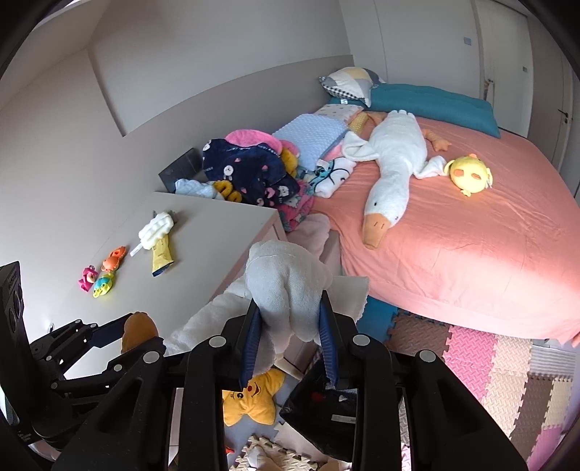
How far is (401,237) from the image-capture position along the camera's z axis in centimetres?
65.2

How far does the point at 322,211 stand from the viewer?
0.775 metres

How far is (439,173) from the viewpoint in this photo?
769 millimetres

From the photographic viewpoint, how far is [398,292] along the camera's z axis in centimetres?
79.4

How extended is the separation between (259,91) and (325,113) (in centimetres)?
54.5

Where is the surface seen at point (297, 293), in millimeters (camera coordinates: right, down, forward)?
(4, 24, 107)

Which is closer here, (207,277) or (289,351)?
(207,277)

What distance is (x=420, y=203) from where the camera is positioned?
0.691 meters

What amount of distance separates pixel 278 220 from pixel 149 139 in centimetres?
53.2

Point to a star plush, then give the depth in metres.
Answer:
(250,399), 0.720 metres

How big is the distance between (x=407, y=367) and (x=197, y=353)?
7.5 centimetres

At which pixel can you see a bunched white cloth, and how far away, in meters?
(286, 275), 0.109 meters

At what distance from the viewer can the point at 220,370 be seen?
6.4cm

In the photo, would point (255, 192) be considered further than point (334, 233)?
No

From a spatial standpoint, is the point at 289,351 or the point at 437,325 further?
the point at 437,325

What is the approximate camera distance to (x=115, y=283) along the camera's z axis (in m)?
0.366

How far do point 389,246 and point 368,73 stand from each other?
1.622 m

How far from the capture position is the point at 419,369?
5.6cm

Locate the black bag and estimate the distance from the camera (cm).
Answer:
(323,402), 69.1 cm

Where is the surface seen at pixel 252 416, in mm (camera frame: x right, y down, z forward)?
(-152, 713, 706)
